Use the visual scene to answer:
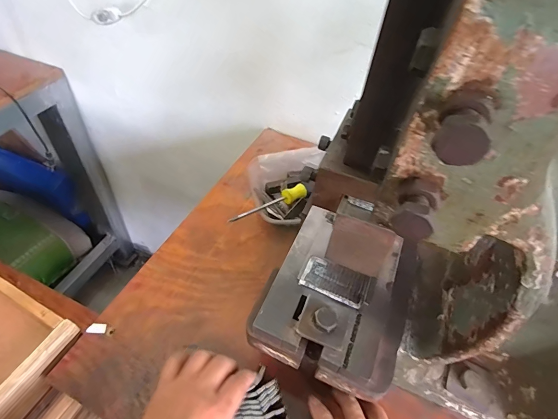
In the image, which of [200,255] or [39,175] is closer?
[200,255]

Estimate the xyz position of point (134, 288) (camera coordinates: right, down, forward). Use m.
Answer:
(-0.174, 0.094, 0.405)

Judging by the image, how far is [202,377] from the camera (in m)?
0.299

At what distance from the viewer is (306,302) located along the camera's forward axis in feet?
0.988

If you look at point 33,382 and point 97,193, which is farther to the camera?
point 97,193

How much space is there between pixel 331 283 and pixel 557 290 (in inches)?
6.87

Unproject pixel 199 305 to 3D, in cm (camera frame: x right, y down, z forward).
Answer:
(-9.4, 11.3, 39.9)

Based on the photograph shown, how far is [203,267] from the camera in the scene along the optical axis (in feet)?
1.422

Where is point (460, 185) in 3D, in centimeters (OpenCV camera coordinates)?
(7.9, -1.1, 15.1)

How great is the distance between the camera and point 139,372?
343mm

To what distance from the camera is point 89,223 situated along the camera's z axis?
45.26 inches

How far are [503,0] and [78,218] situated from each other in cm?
126.4

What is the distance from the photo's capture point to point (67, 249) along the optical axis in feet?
3.524

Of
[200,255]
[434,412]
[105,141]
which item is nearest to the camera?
[434,412]

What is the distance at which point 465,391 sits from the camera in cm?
33.2

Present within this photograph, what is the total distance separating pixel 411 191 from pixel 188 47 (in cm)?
59.0

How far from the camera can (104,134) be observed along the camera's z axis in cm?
87.9

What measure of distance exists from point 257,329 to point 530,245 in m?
0.203

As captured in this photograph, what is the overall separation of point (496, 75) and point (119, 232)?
4.033 ft

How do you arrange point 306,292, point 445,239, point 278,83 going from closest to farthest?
point 445,239 < point 306,292 < point 278,83

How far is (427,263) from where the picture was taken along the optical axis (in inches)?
14.62

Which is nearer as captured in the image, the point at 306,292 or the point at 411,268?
the point at 306,292

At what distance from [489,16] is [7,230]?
122.4 centimetres
